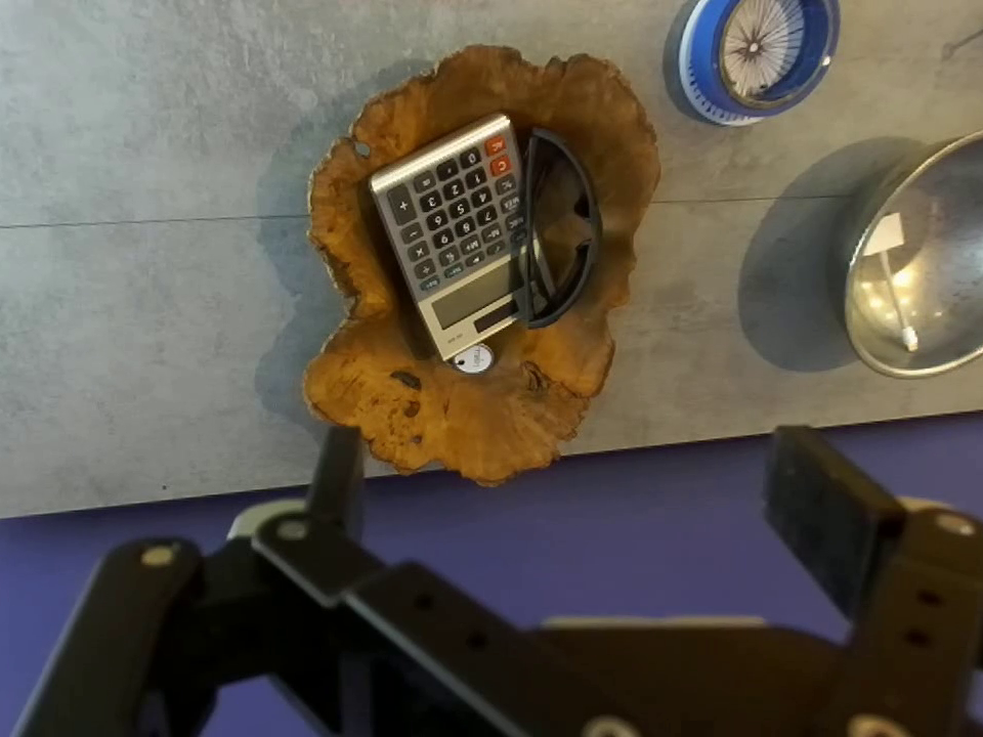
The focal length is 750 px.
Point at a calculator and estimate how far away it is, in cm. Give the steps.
Location: (447, 192)
Edge pixels: (400, 264), (523, 217)
Size in the image = √((523 − 400)² + (264 − 217)²) = 132 px
True size ≈ 9.3 cm
Distance = focal length × true size / size in the image = 750 × 9.3 / 132 = 52.8 cm
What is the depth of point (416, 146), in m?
0.476
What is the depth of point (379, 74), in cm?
48.1
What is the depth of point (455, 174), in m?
0.483
